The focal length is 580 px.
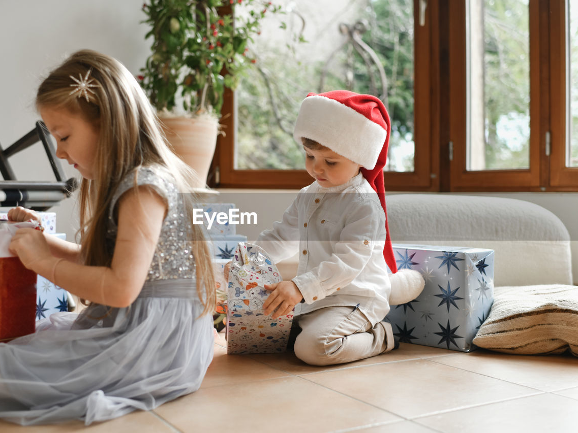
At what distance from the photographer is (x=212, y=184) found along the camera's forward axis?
2.83 metres

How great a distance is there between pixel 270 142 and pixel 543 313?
1.74 metres

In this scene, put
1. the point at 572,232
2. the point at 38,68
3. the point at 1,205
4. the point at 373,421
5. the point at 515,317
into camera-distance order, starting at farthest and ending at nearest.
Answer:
1. the point at 38,68
2. the point at 572,232
3. the point at 1,205
4. the point at 515,317
5. the point at 373,421

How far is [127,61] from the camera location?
2839 millimetres

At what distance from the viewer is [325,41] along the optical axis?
9.21 ft

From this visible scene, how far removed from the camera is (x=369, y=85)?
278cm

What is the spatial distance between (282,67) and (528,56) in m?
1.12

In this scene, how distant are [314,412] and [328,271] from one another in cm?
38

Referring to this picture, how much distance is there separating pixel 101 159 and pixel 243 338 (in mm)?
577

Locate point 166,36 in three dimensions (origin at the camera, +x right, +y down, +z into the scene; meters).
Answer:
(-0.52, -0.76, 2.44)

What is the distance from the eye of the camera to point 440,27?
251 centimetres

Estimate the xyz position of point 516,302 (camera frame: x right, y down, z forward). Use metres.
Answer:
(0.59, 0.22, 1.52)

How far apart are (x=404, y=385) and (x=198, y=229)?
52 cm

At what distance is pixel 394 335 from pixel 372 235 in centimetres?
37

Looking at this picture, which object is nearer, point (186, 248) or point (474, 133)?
point (186, 248)

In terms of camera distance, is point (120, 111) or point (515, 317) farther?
point (515, 317)

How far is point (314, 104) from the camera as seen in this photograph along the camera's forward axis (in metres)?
1.44

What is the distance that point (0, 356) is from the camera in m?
0.96

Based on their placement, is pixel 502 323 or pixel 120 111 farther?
pixel 502 323

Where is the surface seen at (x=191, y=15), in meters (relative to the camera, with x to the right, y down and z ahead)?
(-0.42, -0.87, 2.51)

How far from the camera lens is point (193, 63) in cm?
246

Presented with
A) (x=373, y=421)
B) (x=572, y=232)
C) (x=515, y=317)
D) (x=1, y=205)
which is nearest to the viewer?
(x=373, y=421)

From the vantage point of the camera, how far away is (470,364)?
1342 mm
